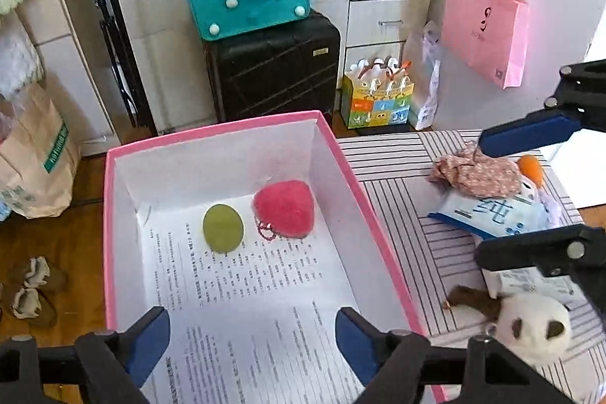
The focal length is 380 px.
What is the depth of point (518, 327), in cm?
27.1
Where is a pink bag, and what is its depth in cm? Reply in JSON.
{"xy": [486, 15], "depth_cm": 76.2}
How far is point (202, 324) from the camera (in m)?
0.341
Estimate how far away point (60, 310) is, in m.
1.054
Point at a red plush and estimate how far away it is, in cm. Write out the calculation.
Pixel: (284, 205)
Edge pixels: (254, 211), (314, 208)
Apparent size = √((314 - 254)² + (211 - 208)²) = 60 px
Real size ≈ 6.1 cm
Depth = focal length × real size / apparent size = 380 × 6.1 / 60 = 38.6 cm
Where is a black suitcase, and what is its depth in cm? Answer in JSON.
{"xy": [284, 68], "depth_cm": 91.6}
